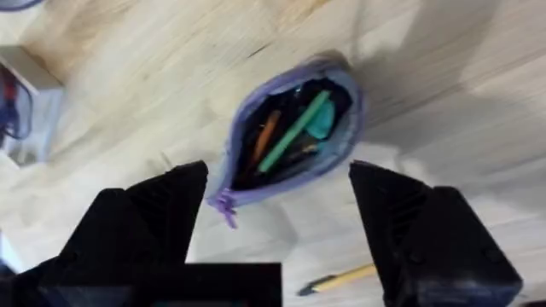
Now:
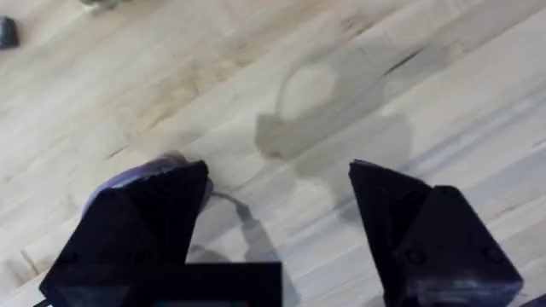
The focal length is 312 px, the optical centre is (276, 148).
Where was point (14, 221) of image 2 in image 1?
[154, 121]
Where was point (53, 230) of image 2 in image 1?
[190, 135]
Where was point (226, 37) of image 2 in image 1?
out of view
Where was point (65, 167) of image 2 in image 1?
[202, 66]
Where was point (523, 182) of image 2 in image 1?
out of view
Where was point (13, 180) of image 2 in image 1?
[151, 78]
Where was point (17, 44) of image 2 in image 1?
out of view
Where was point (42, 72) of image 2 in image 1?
out of view
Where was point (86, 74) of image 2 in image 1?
out of view
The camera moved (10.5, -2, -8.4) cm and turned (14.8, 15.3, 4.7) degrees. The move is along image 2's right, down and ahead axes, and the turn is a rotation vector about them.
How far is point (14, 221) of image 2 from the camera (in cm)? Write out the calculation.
Same point in image 1: (154, 121)
Lens distortion: small
Without the rotation = (154, 121) rotated by (-14.8, -15.3, -4.7) degrees = (42, 221)
Shift in x = 42 - 14 = 28 px
Pixels from centre = 42 - 276 = -234 px
Depth = (focal length * move right - pixels from centre * move ahead) / shift = (312 * 10.5 - (-234) * (-8.4)) / 28 = (3276 - 1965.6) / 28 = 1310.4 / 28 = 46.8 cm
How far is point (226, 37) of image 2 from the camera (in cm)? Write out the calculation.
Same point in image 1: out of view, so can't triangulate
Estimated depth ≈ 41.1 cm
